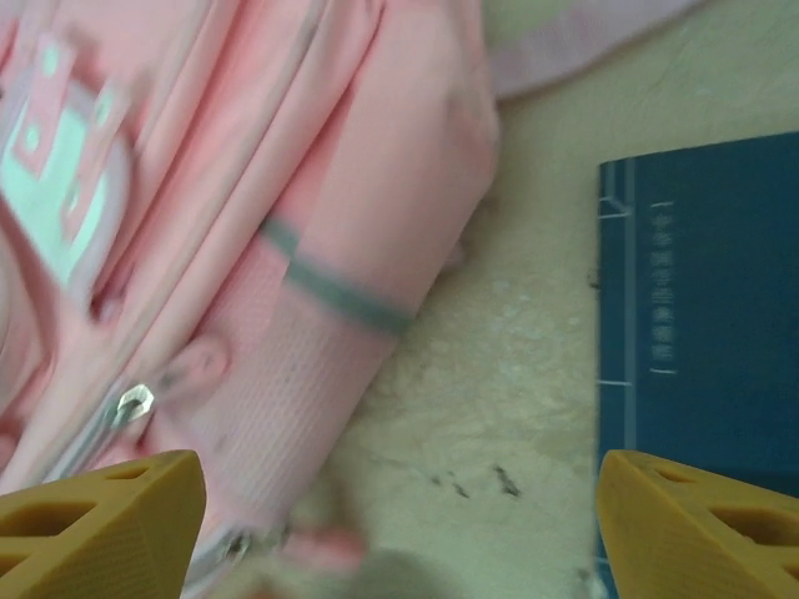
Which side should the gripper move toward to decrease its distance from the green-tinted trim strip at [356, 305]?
left
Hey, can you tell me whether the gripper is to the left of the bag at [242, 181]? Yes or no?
No.
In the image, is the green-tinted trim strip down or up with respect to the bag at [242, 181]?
down
